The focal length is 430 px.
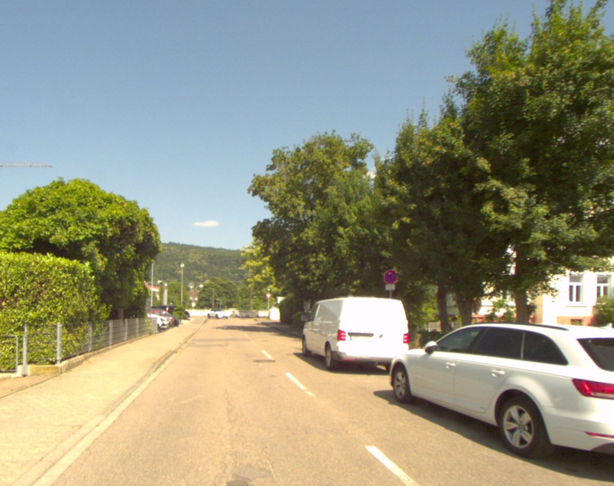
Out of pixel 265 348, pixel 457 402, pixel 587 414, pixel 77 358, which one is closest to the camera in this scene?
pixel 587 414

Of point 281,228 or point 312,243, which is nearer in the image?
point 312,243

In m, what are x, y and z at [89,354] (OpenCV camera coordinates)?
(-6.32, 3.14, 11.32)

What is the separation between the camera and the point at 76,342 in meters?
10.1

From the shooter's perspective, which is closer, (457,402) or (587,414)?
(587,414)

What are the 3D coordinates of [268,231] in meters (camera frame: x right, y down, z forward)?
(-3.11, -0.75, 32.04)

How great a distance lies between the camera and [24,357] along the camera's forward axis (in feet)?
28.5

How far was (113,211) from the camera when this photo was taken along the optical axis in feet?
41.4

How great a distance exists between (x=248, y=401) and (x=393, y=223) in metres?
7.13

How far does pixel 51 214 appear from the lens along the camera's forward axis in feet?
37.5

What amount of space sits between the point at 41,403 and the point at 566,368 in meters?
7.61

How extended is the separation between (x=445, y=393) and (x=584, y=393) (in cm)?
191

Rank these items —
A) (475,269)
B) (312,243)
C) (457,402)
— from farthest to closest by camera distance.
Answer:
(312,243) > (475,269) > (457,402)

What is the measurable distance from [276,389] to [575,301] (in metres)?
32.4

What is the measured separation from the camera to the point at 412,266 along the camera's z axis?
14889 millimetres

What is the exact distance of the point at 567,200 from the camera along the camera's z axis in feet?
37.6

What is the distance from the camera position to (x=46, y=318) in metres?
9.03

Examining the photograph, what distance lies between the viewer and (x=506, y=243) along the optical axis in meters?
11.2

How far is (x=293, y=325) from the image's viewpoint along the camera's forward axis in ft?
129

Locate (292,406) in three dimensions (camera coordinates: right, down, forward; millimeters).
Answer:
(-322, 3192, 8279)

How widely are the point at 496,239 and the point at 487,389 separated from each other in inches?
312

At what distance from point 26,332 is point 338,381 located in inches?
321
